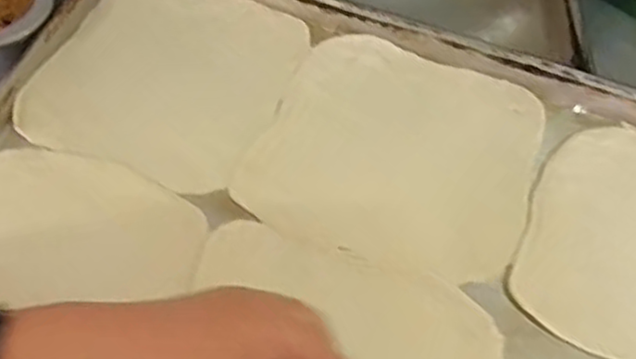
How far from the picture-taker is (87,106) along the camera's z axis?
0.511 m

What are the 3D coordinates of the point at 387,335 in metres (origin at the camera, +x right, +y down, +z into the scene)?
(0.041, 0.098, 0.466)

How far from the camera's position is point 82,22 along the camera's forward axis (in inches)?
21.93

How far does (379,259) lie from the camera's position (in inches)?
19.42

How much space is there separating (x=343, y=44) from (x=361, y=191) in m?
0.134

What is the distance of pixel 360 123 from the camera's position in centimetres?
54.7

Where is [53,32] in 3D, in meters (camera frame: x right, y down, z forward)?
(-0.213, -0.117, 0.528)

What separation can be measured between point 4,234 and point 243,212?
0.555 ft

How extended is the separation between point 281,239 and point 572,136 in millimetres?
235

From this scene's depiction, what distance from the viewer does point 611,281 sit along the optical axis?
1.645ft

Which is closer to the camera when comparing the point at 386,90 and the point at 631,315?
the point at 631,315

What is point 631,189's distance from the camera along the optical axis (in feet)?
1.769

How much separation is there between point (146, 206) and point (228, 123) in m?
0.090

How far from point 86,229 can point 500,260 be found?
0.928 feet

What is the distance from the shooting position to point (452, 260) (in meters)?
0.498

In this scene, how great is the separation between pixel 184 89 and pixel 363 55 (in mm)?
151

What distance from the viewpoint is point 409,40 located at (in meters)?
0.572

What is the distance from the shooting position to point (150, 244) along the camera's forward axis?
0.470 meters

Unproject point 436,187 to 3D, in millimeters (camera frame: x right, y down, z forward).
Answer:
(82, 5, 527)
